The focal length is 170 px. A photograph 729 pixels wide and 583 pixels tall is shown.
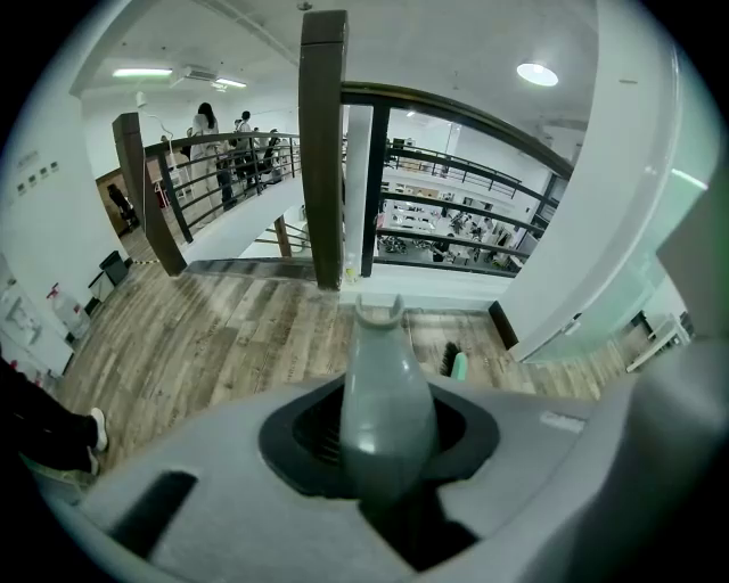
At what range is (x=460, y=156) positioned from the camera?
4.947 m

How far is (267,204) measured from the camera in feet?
7.861

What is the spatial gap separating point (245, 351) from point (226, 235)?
5.410 ft

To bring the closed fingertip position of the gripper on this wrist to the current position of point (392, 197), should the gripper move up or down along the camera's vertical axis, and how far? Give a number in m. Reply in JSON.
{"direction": "up", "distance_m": 0.473}

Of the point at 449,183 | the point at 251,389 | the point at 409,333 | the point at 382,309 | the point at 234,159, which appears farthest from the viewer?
the point at 449,183

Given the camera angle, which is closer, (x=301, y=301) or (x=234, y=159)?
(x=301, y=301)

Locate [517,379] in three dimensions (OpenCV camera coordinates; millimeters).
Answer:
(837, 520, 728)

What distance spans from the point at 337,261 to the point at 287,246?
10.011 feet

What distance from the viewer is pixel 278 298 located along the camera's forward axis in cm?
100.0

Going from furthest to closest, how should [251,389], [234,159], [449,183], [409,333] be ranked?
[449,183] > [234,159] > [409,333] > [251,389]

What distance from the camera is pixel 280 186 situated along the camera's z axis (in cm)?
279.6

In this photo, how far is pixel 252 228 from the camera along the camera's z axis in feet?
6.850

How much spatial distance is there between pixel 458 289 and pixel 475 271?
0.563ft

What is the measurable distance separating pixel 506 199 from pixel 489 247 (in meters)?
6.486

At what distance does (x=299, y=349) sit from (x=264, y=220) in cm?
249.3

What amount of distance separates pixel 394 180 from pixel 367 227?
6231mm

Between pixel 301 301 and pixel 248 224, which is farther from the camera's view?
pixel 248 224

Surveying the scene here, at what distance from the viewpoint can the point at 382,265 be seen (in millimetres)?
1151

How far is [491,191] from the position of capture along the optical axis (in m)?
4.993

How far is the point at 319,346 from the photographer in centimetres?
81.3

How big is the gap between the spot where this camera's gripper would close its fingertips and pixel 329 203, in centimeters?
75.9

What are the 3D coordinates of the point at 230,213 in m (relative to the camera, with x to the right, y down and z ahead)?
(-1.815, -0.978, 1.766)

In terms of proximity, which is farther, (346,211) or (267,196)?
(267,196)

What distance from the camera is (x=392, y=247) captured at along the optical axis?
640.6 cm

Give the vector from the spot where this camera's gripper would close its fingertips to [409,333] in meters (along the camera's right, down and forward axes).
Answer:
(0.209, 0.193, 0.810)

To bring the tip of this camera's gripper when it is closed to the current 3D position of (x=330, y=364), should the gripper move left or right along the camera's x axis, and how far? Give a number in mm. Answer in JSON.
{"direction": "left", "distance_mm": 193}

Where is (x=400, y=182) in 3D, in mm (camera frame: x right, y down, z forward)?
(1117, -3945, 5757)
